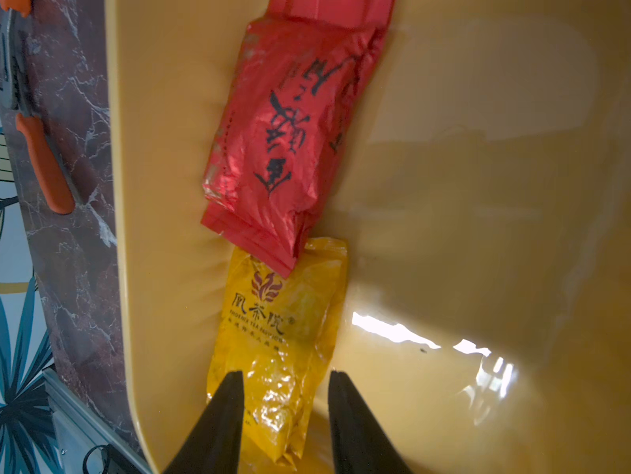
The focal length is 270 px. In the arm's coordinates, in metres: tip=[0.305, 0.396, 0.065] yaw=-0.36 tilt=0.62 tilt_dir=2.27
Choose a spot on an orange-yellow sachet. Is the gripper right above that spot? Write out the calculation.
Orange-yellow sachet: at (281, 328)
Where the gripper would land: (307, 358)
Gap right in the image ≈ -0.012 m
Gap up in the image ≈ 0.010 m
Image right, in the arm's axes = (cos(yaw), sin(yaw)) = (cos(-0.36), sin(-0.36)) = (0.936, -0.352)
Image up, in the arm's axes = (-sin(yaw), cos(yaw)) = (0.352, 0.936)
Move = gap right × image right + gap up × image up = -0.012 × (0.936, -0.352) + 0.010 × (0.352, 0.936) = (-0.008, 0.014) m
Goal = tip + move = (0.305, 0.396) + (-0.008, 0.014) = (0.297, 0.410) m
Distance to move = √((-0.008)² + 0.014²) = 0.016 m
Lined up (within 0.02 m)? 0.016 < 0.02, so yes
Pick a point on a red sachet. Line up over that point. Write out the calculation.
Red sachet: at (281, 143)
Where the gripper would land: (307, 358)
Gap right in the image ≈ -0.010 m
Gap up in the image ≈ 0.080 m
Image right, in the arm's axes = (cos(yaw), sin(yaw)) = (cos(-0.36), sin(-0.36)) = (0.936, -0.352)
Image up, in the arm's axes = (-sin(yaw), cos(yaw)) = (0.352, 0.936)
Move = gap right × image right + gap up × image up = -0.010 × (0.936, -0.352) + 0.080 × (0.352, 0.936) = (0.019, 0.078) m
Goal = tip + move = (0.305, 0.396) + (0.019, 0.078) = (0.324, 0.474) m
Distance to move = √(0.019² + 0.078²) = 0.080 m
Lined up to begin with (within 0.02 m)? 0.080 ≥ 0.02, so no
